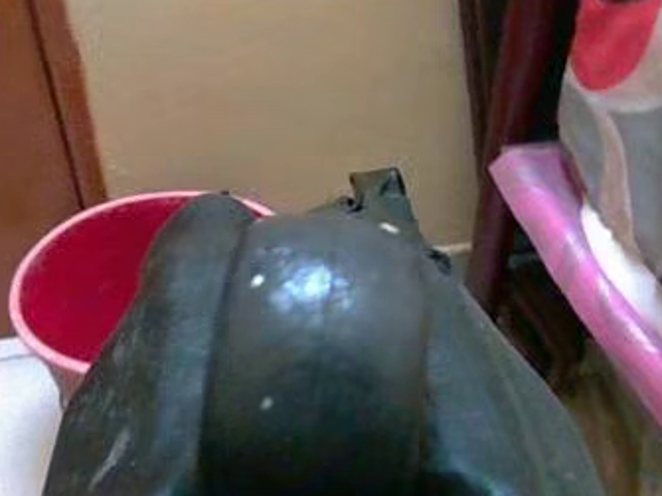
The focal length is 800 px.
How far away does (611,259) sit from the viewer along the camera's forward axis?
0.721 meters

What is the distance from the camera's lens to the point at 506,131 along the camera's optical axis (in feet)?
2.823

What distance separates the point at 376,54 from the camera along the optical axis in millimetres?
911

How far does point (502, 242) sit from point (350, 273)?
0.924 meters

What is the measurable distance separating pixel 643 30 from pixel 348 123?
1.267 ft

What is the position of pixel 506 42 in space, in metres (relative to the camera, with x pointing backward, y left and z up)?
(-0.814, -0.175, 0.207)

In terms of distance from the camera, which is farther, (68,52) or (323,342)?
(68,52)

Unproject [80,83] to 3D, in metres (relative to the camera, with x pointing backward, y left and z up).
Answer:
(-0.866, 0.280, 0.184)

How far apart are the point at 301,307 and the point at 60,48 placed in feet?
2.810

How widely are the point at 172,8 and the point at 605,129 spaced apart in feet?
1.458

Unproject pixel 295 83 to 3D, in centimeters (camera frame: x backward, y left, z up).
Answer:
(-91.7, 4.0, 19.0)

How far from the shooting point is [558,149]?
0.833 meters

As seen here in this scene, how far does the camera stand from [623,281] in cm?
70.5

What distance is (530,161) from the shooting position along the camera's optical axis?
2.723 ft

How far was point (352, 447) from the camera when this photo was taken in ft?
0.201

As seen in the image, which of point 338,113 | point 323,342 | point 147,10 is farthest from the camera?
point 338,113

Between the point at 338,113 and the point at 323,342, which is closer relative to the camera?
the point at 323,342

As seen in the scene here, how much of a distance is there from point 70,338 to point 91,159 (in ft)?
0.701

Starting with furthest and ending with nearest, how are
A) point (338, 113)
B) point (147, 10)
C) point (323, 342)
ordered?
point (338, 113), point (147, 10), point (323, 342)

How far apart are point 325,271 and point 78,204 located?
96.1cm

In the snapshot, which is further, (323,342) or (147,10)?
(147,10)

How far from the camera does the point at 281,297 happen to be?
0.062 metres

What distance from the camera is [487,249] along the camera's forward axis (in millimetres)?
984
